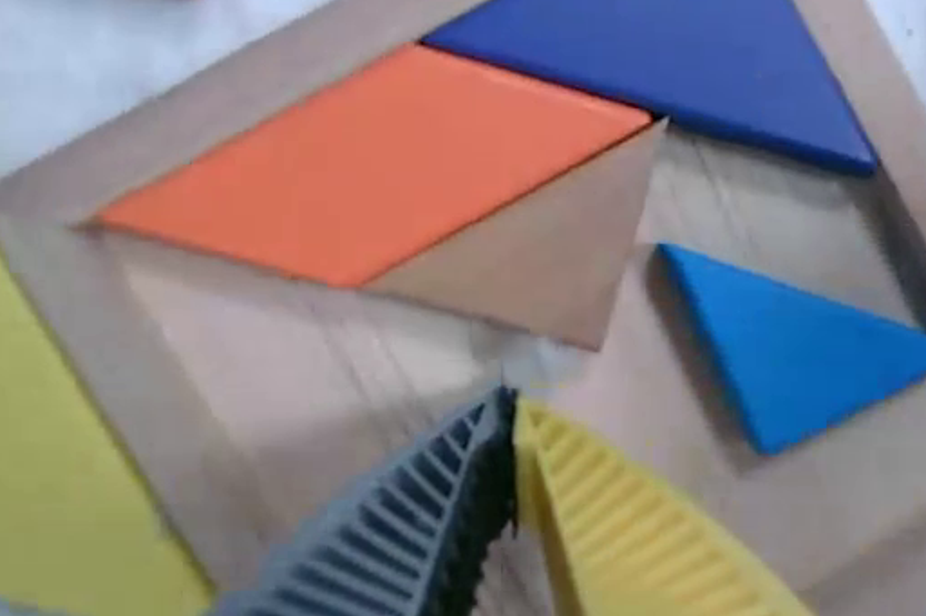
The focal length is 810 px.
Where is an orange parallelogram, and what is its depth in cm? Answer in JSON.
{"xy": [368, 163], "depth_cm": 11.4}
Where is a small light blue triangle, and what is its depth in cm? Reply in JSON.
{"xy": [794, 347], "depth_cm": 12.0}
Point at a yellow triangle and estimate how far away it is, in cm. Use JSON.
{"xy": [53, 474], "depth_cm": 11.4}
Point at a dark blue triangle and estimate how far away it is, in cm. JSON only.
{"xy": [675, 9], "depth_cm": 11.7}
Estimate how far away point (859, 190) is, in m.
0.13
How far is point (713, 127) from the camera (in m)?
0.12
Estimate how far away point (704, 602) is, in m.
0.09
